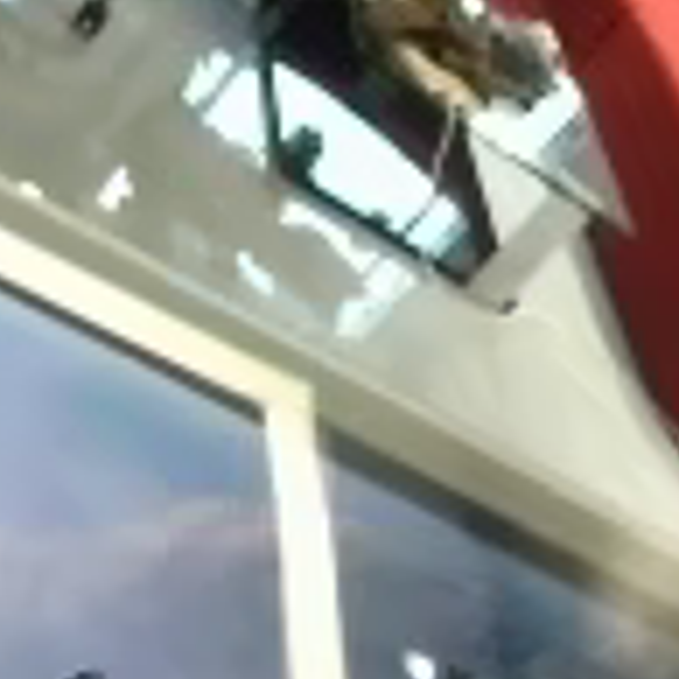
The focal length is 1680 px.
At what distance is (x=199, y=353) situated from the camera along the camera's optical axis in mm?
1039

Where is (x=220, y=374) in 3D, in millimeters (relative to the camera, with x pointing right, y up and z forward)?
(-74, -22, 1038)

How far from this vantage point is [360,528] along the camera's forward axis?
3.336 ft

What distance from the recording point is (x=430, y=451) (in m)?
1.15

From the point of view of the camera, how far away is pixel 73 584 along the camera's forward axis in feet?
2.66

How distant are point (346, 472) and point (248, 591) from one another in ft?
0.57

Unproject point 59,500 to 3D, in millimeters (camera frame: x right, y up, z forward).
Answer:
(-143, -82, 850)

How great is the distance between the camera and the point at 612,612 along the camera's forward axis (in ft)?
3.79

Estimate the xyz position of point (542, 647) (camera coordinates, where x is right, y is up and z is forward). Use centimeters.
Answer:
(12.8, -19.4, 105.7)

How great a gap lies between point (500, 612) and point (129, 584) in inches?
11.95

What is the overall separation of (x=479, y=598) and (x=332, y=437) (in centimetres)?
13.8

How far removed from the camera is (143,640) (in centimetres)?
81.4

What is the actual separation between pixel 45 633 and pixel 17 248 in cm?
29.5

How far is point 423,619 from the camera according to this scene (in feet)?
3.25

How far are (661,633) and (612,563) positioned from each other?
0.06 m

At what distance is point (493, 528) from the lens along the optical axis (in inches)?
44.35

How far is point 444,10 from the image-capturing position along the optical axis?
3083 millimetres

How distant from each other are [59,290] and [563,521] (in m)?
0.42
